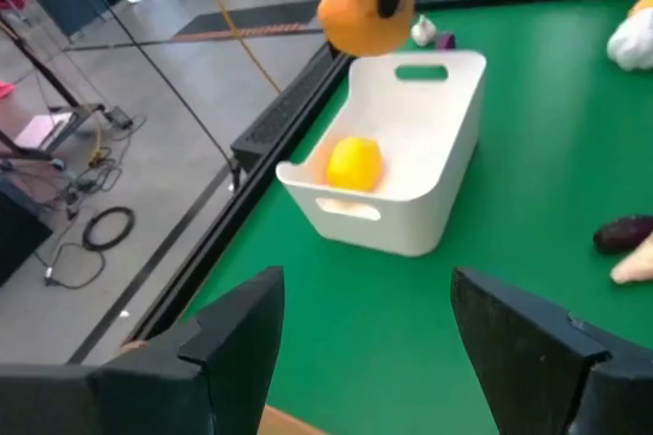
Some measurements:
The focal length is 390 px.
<question>Give the up/down error between the gripper's forward axis and the garlic at column 648, row 38, measured in the wrist camera view. I need it in centimetres.</question>
<answer>up 9.4</answer>
<question>What lateral offset do the fingertips have to make up to be aligned with the eggplant at column 620, row 235? I need it in centimetres.</question>
<answer>right 19.4</answer>
<question>In this picture, how far from the camera is the eggplant at column 620, row 235? I need it in centimetres.</question>
<answer>27.8</answer>
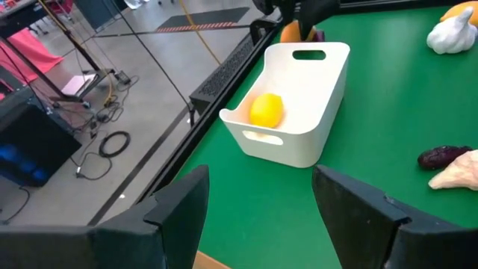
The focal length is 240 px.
<question>Give the up/down error between the gripper's forward axis and the garlic at column 450, row 39, measured in the wrist camera view. I need it in centimetres.</question>
<answer>up 7.0</answer>
<question>What lateral offset do the fingertips have to make up to be aligned with the eggplant? I need it in centimetres.</question>
<answer>right 21.1</answer>
<question>In this picture, how far from the camera is the eggplant? I need it in centimetres.</question>
<answer>27.2</answer>
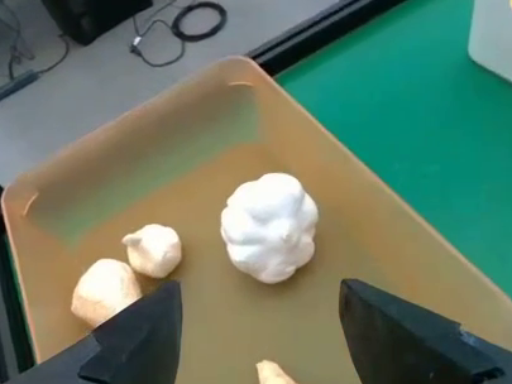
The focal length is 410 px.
<question>What lateral offset do the fingertips have to make up to be aligned with the garlic bulb at column 269, row 216? I need it in centimetres.</question>
<answer>right 1.6</answer>
<question>In this picture, how far from the camera is the tan tray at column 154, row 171? I need it in centimetres.</question>
<answer>30.7</answer>
